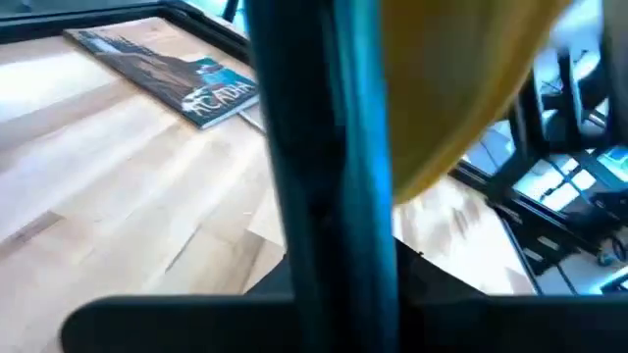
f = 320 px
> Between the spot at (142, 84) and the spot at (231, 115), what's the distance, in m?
0.110 m
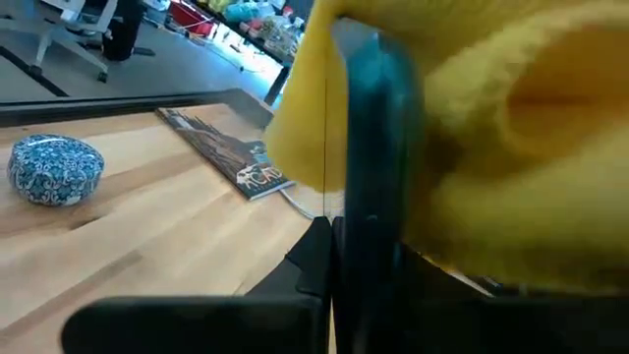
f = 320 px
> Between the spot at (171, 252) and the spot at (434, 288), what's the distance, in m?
0.294 m
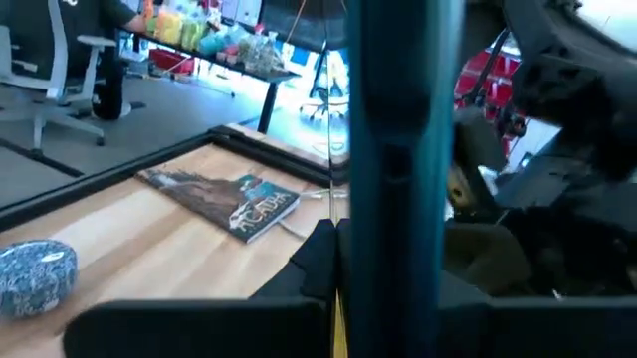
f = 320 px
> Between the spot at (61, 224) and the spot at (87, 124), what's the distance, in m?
2.420 m
